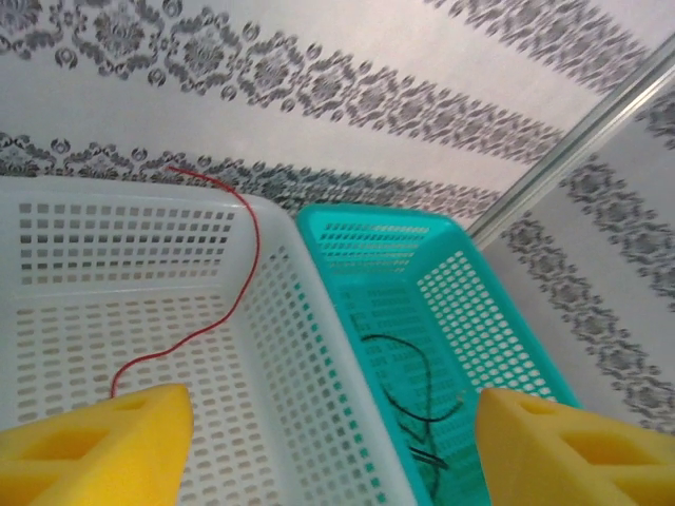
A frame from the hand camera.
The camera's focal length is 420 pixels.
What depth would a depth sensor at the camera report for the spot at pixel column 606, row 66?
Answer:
Seen from the camera, the spot at pixel column 606, row 66 lies at a depth of 0.536 m.
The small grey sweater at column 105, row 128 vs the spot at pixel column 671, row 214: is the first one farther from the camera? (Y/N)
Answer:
I don't see the small grey sweater anywhere in the frame.
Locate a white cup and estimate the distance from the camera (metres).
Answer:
I can't find the white cup in this picture.
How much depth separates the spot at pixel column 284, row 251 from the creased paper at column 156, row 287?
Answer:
I can't tell, because I don't see any creased paper.
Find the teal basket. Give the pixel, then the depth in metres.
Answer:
column 476, row 305, 0.523 m
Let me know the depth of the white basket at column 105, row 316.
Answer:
In camera coordinates, the white basket at column 105, row 316 has a depth of 0.355 m.
